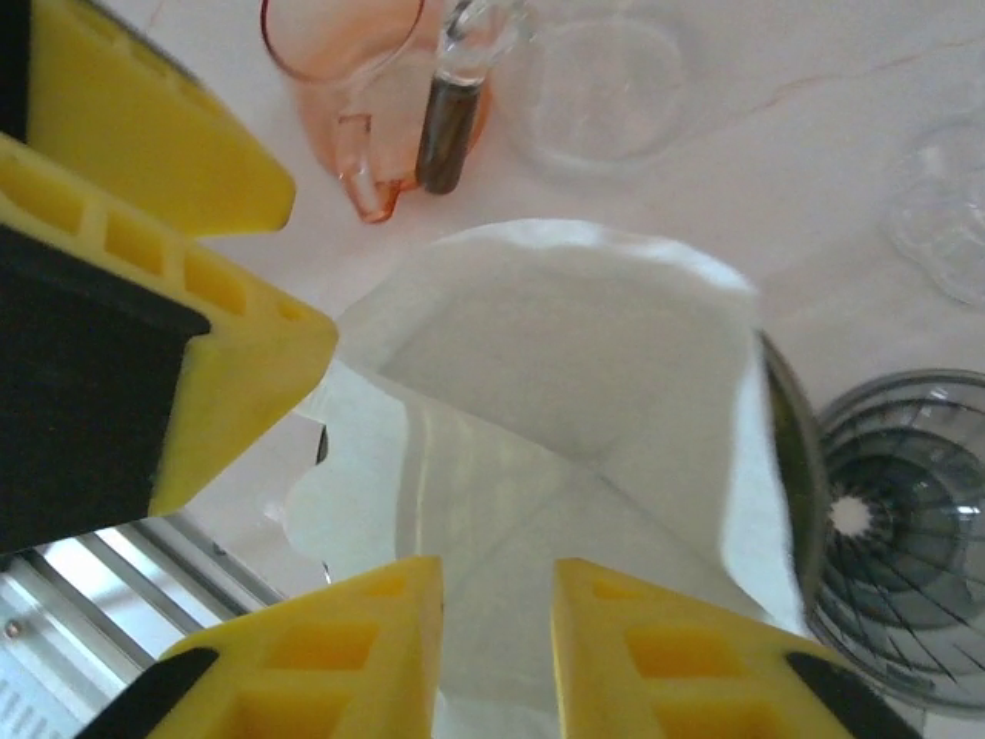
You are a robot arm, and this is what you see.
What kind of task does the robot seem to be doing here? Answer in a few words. Handling a paper filter, perhaps for coffee
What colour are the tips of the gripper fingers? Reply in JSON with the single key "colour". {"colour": "yellow"}
In the direction the fingers point, how far is the spot near [447, 131] ahead of the jaws? around 20.6 centimeters
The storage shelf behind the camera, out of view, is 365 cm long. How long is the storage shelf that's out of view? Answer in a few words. 365 cm
In the image from the wrist camera, what shift lines the gripper up on the spot near [447, 131]? left: 2.2 centimeters, up: 4.7 centimeters
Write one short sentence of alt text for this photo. Yellow-and-black grippers are seen around a pale paper filter on a table with glassware.
